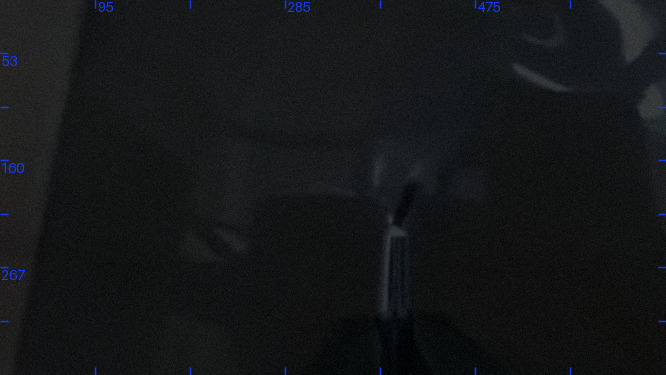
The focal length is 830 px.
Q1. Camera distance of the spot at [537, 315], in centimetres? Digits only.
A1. 12.6

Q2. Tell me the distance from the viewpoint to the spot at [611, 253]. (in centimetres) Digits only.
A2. 12.2

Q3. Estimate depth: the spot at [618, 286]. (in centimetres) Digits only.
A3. 12.2

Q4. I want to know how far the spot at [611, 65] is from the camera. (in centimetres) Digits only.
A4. 12.1

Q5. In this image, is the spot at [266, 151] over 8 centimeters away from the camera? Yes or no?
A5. yes

